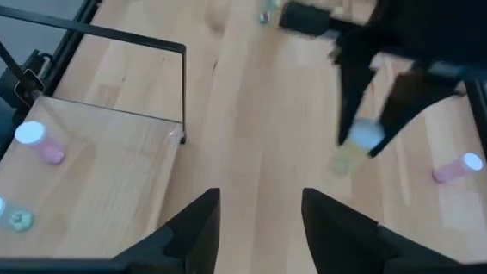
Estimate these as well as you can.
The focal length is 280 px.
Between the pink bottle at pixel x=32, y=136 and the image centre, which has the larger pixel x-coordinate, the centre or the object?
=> the centre
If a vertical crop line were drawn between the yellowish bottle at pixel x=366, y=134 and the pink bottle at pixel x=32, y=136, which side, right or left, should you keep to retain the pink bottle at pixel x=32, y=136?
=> left
